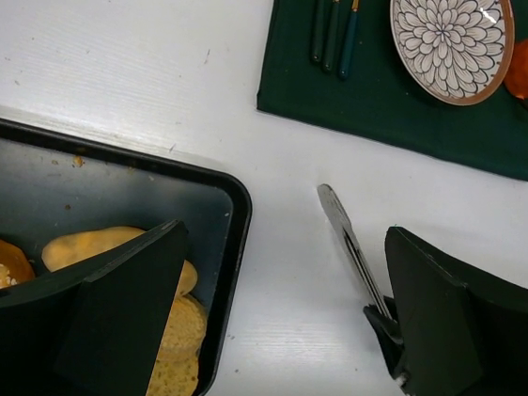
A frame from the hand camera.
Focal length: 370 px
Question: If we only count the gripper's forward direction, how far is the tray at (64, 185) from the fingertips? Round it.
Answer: 0.13 m from the fingertips.

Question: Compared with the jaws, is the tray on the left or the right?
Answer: Left, as far as I can tell.

